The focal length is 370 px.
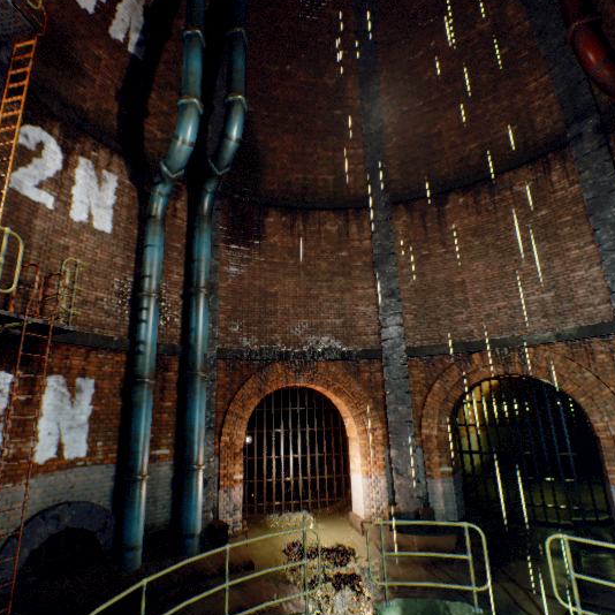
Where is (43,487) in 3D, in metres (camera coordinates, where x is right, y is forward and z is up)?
(-4.88, 6.58, -3.33)

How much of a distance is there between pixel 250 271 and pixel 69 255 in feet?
15.5

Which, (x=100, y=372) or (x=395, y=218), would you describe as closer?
(x=100, y=372)

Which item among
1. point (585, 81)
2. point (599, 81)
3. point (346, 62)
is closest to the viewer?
point (599, 81)

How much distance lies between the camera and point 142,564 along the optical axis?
7214mm

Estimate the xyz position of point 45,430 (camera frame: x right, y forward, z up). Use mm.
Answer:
(-4971, 6783, -2328)

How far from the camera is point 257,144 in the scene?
39.9 ft

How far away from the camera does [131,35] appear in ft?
31.7

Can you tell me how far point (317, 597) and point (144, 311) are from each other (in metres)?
6.95

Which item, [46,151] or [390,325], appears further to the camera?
[390,325]

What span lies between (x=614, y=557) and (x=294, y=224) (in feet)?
37.5

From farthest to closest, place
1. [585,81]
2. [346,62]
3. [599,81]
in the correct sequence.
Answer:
1. [346,62]
2. [585,81]
3. [599,81]

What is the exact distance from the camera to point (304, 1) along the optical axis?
11.7m

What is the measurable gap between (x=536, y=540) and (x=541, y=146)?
1037 cm

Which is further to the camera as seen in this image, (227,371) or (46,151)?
(227,371)

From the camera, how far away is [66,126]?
822 centimetres

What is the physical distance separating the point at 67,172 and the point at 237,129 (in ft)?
13.0

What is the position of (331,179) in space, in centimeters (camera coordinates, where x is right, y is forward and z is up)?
(78, 1261, 433)

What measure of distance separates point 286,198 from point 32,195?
700 cm

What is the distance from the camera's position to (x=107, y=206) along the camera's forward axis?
8.79m

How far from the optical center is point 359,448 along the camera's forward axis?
10292mm

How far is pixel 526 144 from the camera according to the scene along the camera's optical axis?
10554 millimetres

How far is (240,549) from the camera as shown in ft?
26.9
